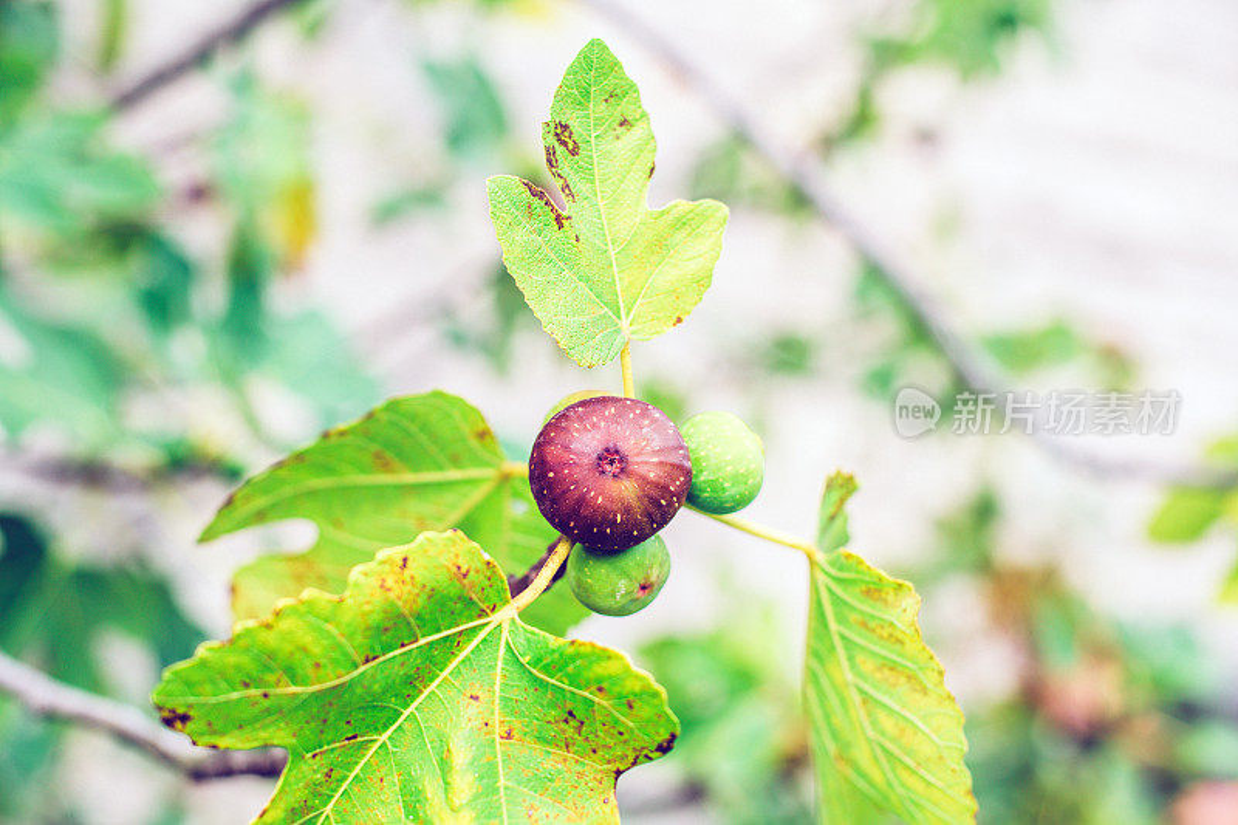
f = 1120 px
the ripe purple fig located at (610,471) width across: 4.1 cm
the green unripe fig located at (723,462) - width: 2.8 cm
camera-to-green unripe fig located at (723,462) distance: 30.4 cm
